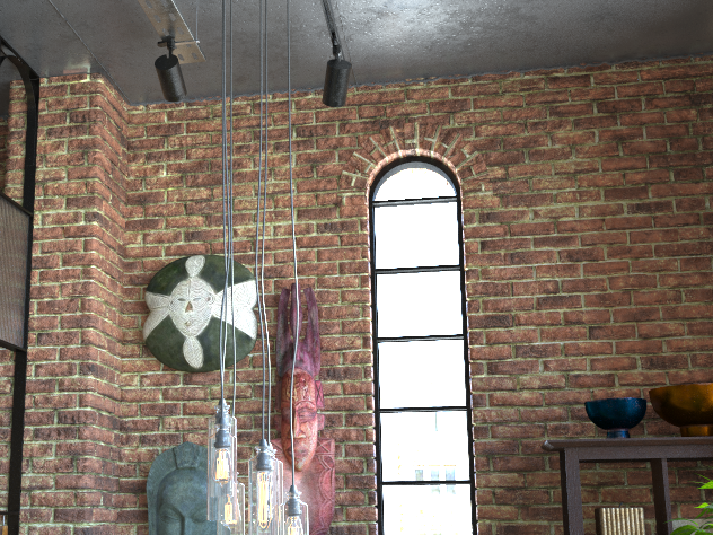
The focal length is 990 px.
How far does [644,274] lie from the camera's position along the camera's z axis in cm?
423

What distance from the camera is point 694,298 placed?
4187 mm

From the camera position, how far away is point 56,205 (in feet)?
13.7

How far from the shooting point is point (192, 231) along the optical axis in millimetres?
4482

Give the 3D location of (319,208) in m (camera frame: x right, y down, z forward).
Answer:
(-0.17, -0.26, 4.45)

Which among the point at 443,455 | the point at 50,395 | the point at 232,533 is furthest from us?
the point at 443,455

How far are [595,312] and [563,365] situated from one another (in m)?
0.26

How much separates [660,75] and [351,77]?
1.32 metres

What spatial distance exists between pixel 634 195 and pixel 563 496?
51.1 inches

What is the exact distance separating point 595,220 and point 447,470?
1.22 metres

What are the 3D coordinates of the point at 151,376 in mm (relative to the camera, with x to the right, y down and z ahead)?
(-907, 482, 4333)

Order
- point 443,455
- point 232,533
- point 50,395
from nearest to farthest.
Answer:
point 232,533 → point 50,395 → point 443,455

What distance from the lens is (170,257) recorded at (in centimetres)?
448

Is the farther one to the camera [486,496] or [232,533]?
[486,496]

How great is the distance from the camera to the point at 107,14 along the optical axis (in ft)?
12.6

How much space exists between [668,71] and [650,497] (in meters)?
1.80

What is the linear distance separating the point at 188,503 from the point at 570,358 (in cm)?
169

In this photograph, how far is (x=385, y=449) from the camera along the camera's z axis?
4.28 m

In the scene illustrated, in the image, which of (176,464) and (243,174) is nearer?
(176,464)

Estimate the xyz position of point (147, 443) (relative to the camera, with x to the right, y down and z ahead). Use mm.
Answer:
(-913, 767, 4262)

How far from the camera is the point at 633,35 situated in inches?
167

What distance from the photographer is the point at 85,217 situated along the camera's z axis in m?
4.16
